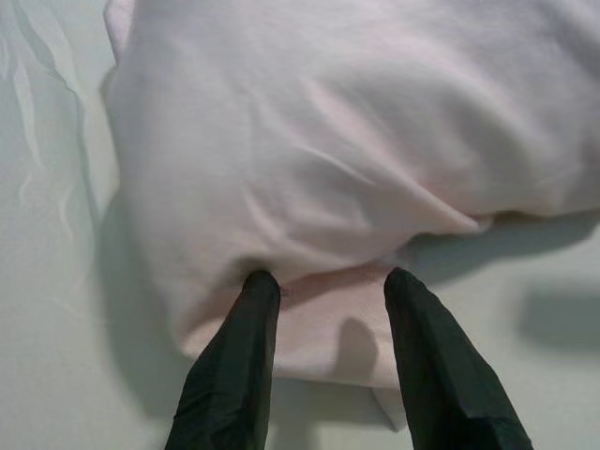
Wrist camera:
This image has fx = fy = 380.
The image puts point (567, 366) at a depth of 151 mm.
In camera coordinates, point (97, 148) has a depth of 274 mm.
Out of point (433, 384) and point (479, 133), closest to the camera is point (433, 384).
